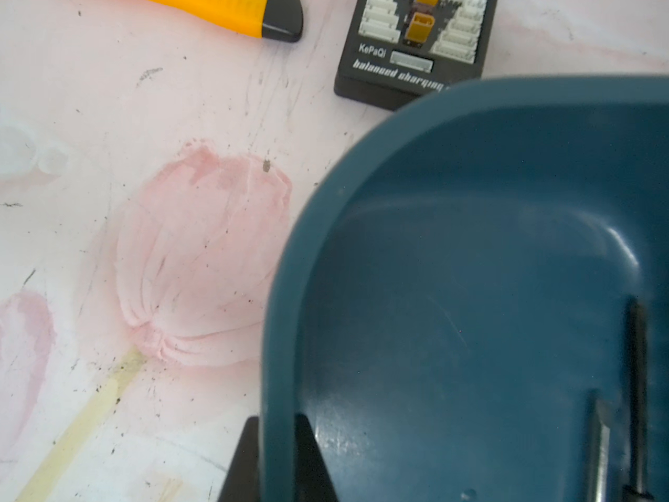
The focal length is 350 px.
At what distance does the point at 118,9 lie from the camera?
183 mm

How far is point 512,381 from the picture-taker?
16.2cm

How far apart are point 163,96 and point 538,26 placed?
0.672 ft

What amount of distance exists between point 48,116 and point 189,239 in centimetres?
10.6

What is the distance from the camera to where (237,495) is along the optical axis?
0.066m

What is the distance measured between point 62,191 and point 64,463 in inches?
4.93

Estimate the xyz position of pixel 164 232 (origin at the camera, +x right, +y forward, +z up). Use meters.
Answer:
(-0.088, 0.169, 0.009)

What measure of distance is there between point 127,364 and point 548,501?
192mm

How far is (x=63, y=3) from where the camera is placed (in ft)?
0.590

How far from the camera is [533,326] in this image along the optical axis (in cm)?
16.2

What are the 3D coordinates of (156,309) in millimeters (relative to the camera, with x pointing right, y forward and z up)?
(-88, 164, -27)

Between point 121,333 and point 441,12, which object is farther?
point 441,12

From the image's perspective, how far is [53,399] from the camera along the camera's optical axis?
0.153 m

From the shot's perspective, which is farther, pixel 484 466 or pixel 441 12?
pixel 441 12

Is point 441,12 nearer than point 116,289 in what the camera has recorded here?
No

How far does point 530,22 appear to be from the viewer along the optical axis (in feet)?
0.674

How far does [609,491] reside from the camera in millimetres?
166
